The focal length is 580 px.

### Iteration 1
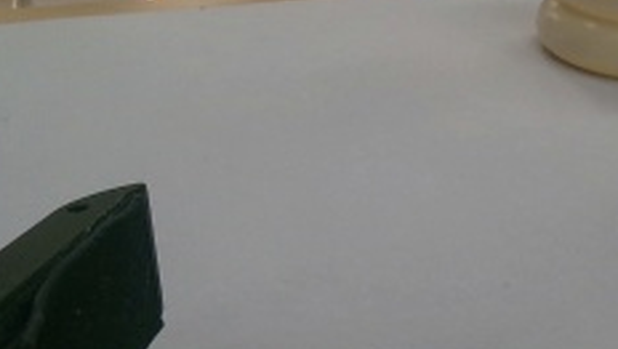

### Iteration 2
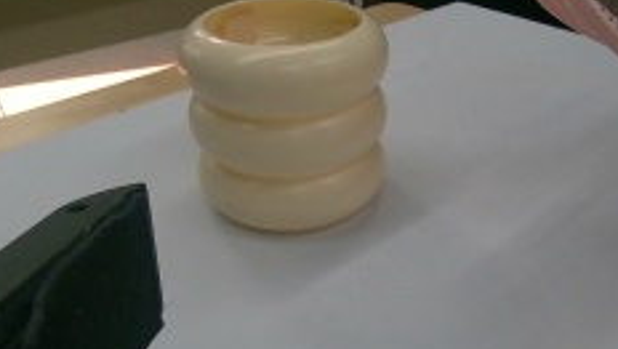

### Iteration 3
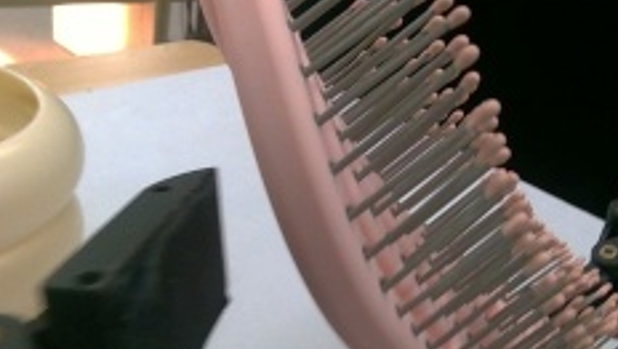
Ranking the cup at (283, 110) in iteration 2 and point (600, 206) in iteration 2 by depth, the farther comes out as point (600, 206) in iteration 2.
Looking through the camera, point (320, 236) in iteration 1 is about 21.6cm away.
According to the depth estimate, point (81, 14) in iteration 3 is 196.8cm from the camera.
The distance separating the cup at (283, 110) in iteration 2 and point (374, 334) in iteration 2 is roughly 10.7cm.
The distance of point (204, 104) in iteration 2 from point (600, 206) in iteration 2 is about 22.4cm.
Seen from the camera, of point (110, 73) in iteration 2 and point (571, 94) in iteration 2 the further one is point (110, 73) in iteration 2.
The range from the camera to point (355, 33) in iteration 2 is 27.1cm.
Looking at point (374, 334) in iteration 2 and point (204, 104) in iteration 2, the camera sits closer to point (374, 334) in iteration 2.
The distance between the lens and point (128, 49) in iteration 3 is 58.2cm.
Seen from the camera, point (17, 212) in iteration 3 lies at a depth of 18.3cm.
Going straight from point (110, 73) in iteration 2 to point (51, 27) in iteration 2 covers 19.8cm.
